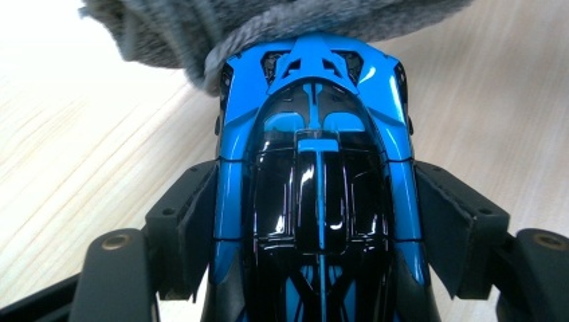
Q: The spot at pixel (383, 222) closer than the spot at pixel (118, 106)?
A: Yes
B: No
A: A
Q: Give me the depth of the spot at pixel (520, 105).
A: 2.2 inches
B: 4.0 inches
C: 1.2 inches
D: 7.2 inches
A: D
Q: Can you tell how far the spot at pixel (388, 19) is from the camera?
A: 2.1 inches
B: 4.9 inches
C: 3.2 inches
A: B
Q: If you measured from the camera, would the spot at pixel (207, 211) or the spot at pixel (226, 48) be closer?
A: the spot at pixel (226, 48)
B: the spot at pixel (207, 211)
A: B
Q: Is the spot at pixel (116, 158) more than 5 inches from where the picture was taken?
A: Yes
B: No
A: A
